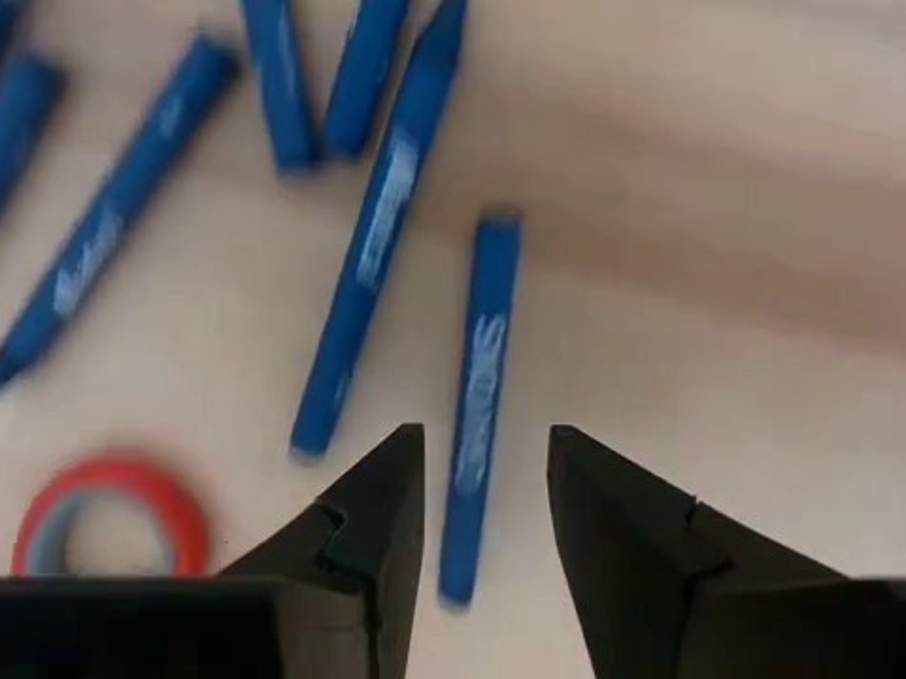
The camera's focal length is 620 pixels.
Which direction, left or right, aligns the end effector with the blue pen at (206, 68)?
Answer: Hmm, left.
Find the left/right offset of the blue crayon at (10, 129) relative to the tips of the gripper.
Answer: Looks like 9 centimetres to the left.
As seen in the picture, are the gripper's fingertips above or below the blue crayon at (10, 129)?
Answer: In the picture, the gripper's fingertips are below the blue crayon at (10, 129).
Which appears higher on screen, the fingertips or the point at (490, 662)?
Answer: The fingertips are higher in the picture.
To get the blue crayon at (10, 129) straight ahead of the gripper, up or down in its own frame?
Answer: Go up.
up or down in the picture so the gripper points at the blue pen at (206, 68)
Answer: Move up in the image.
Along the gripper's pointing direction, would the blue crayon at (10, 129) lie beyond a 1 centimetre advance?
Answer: yep
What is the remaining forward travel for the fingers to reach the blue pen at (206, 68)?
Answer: That'd be 2 centimetres.
